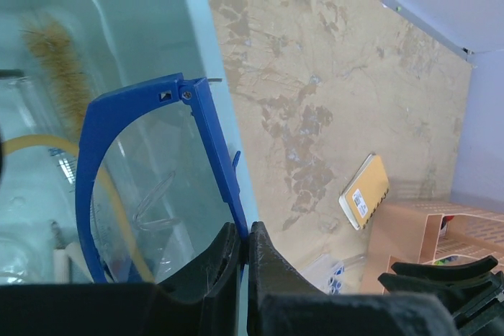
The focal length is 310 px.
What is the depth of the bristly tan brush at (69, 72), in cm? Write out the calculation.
Actual span: about 2.5 cm
Edges: (49, 82), (82, 67)
Span in pixels = sqrt((82 - 49)^2 + (82 - 67)^2) = 36 px
Depth = focal length * actual span / span in pixels = 310 * 2.5 / 36 = 21.5 cm
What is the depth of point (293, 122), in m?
0.387
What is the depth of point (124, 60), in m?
0.211
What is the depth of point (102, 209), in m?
0.251
